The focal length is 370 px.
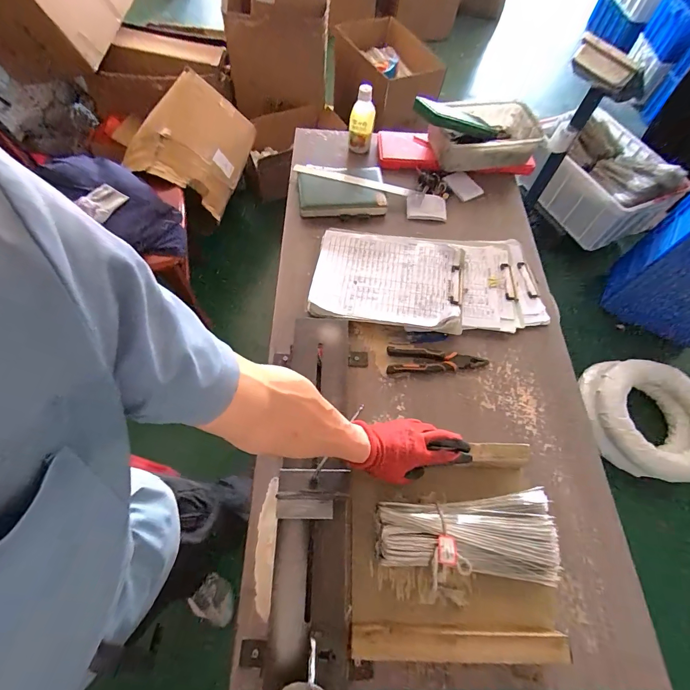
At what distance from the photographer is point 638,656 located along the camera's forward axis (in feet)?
1.66

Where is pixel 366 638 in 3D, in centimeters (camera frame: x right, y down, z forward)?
(2.7, 37.3, 46.7)

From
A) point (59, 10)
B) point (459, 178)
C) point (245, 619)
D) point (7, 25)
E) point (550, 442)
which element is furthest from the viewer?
point (59, 10)

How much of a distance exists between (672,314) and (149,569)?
1.70 metres

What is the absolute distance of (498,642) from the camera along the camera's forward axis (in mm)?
460

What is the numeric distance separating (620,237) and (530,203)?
0.35 metres

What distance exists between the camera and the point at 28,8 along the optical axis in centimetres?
124.0

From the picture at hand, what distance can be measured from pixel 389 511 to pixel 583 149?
4.720 ft

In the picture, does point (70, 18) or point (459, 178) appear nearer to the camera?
point (459, 178)

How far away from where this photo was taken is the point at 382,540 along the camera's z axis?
515 millimetres

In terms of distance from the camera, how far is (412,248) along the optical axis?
78.4 centimetres

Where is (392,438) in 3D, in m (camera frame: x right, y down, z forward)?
(0.070, 0.138, 0.545)

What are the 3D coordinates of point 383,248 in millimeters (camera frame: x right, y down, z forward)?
(83, -207, 787)

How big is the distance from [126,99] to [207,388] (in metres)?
1.67

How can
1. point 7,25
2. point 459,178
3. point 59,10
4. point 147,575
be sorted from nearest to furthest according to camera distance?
point 147,575
point 459,178
point 7,25
point 59,10

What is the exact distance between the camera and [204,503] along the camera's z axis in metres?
0.57

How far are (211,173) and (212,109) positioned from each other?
24.0 centimetres

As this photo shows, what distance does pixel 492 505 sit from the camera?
0.54 meters

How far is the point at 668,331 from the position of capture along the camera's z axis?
1.35 meters

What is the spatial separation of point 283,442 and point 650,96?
2573 mm

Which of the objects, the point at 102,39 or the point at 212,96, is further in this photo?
the point at 102,39

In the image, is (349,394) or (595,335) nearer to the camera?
(349,394)

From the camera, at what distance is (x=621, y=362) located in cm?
124.3
